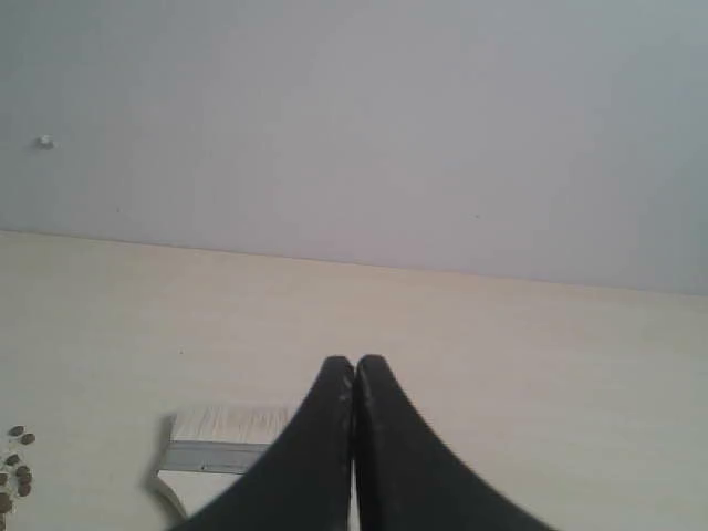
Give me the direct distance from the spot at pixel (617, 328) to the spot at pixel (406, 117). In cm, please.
33.1 centimetres.
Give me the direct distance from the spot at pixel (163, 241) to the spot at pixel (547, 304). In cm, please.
49.4 centimetres.
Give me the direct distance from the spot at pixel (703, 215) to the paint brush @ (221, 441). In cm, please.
58.6 centimetres.
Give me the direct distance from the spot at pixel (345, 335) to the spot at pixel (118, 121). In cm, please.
38.4 centimetres.
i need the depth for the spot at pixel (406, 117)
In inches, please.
24.6 inches.
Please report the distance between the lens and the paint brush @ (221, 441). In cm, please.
40.7 centimetres.
